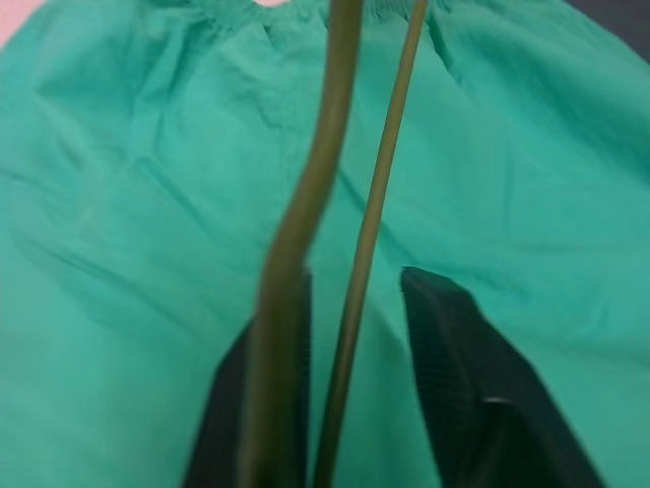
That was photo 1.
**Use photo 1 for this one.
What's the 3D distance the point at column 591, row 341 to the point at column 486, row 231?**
Roughly 5.1 centimeters.

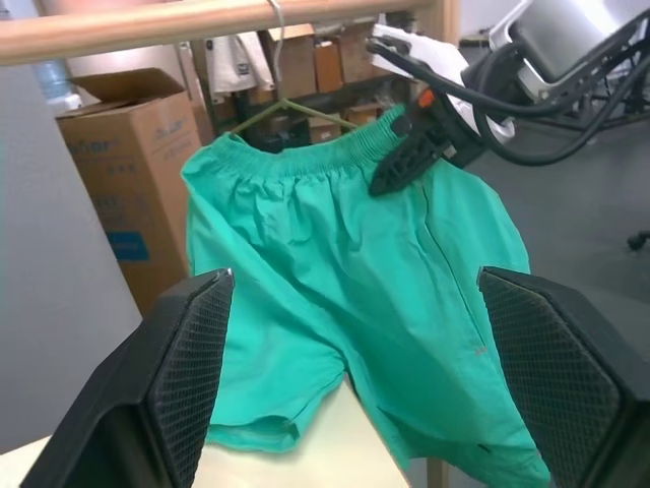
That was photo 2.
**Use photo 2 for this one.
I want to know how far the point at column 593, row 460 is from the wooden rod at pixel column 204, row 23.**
Roughly 33.6 centimeters.

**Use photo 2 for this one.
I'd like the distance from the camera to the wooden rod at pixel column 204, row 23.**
Roughly 29.6 centimeters.

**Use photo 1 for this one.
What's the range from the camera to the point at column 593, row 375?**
Roughly 13.1 centimeters.

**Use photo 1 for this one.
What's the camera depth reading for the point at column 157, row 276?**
Roughly 14.5 centimeters.

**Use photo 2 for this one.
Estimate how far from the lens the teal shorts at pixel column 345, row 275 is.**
Roughly 36.7 centimeters.

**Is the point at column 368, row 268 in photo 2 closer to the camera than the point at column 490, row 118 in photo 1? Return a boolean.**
False

